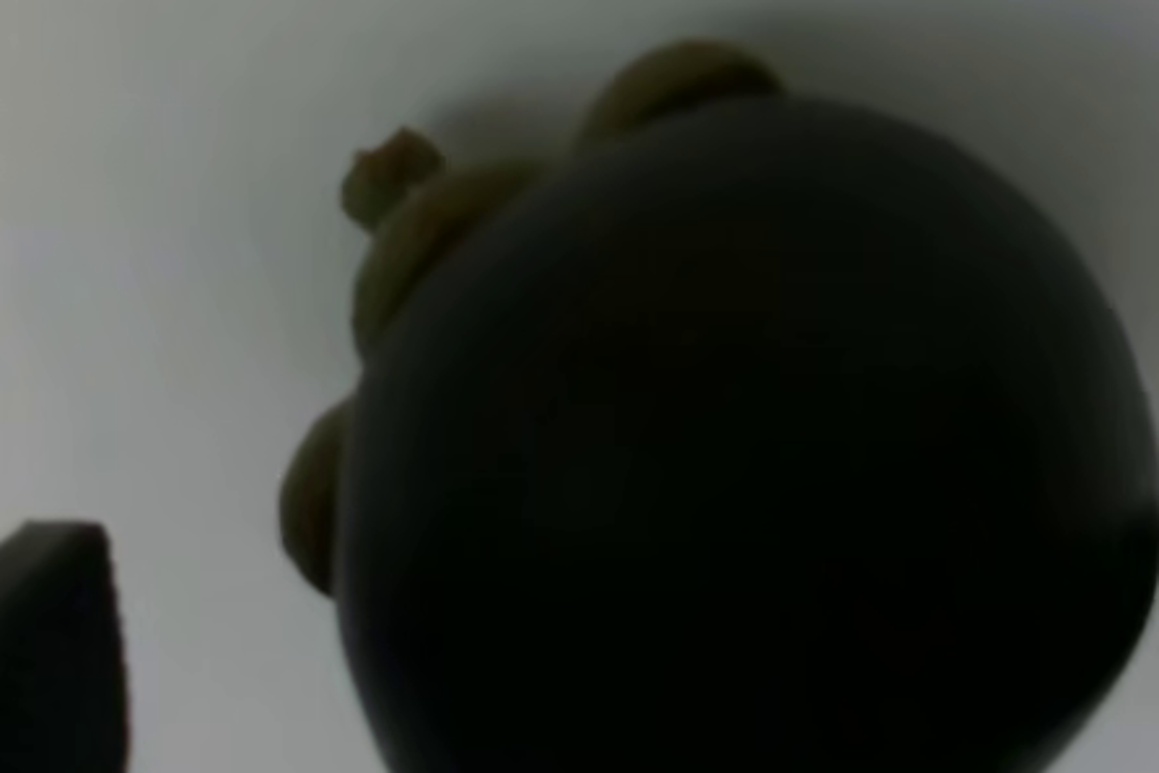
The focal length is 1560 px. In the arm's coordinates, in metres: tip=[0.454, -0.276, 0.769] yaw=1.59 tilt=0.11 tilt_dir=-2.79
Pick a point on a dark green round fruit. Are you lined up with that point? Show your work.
Dark green round fruit: pixel (745, 447)
Spot straight below the gripper: (676, 596)
Error right in the picture: about 0.004 m
Error up in the picture: about 0.015 m
Picture right, in the arm's axes = (cos(yaw), sin(yaw)) = (cos(1.59), sin(1.59)) = (-0.019, 1.000)
Picture up, in the arm's axes = (-sin(yaw), cos(yaw)) = (-1.000, -0.019)
Move = error right * picture right + error up * picture up = 0.004 * (-0.019, 1.000) + 0.015 * (-1.000, -0.019) = (-0.015, 0.004) m
Goal = tip + move = (0.454, -0.276) + (-0.015, 0.004) = (0.439, -0.272) m
Distance to move = sqrt((-0.015)^2 + 0.004^2) = 0.016 m
Lined up (within 0.02 m)? 0.016 < 0.02, so yes
